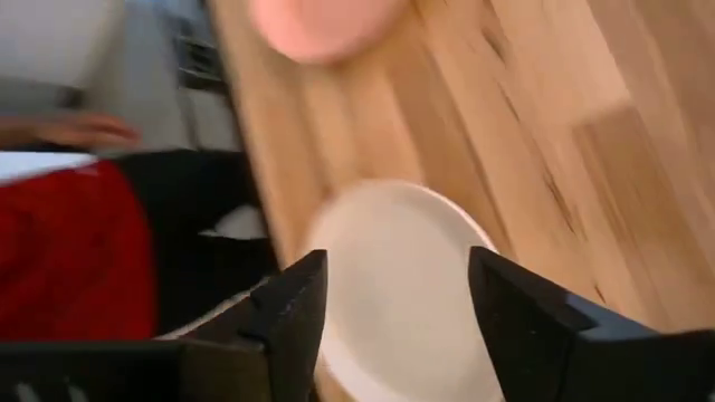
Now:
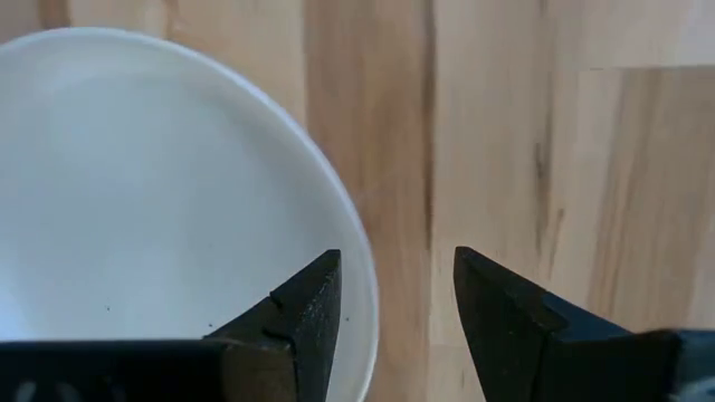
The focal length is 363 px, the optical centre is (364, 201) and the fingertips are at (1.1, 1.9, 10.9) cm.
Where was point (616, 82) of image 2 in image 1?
[568, 133]
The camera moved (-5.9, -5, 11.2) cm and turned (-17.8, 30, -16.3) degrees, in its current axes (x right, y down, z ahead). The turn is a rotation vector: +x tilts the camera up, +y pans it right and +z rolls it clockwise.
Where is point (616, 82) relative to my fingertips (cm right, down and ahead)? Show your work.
In image 1: (568, 133)
Lens distortion: small
Without the rotation = (568, 133) rotated by (17.8, -30, 16.3) degrees = (393, 57)
Shift in x = 393 - 616 = -223 px
Pixels from centre = 393 - 364 = 29 px
Depth = (focal length * move right - pixels from centre * move ahead) / shift = (363 * (-5.9) - 29 * 11.2) / (-223) = (-2141.7 - 324.8) / (-223) = -2466.5 / (-223) = 11.1 cm
Right of the camera = (x - centre x) * depth / focal length = (616 - 364) * 11.1 / 363 = 7.7 cm
Down from the camera = (y - centre y) * depth / focal length = (82 - 201) * 11.1 / 363 = -3.6 cm
From the fingertips = (right, down, depth) - fingertips = (7.7, -3.6, 11.1) - (1.1, 1.9, 10.9) = (6.6, -5.5, 0.2) cm
Between the fingers? no
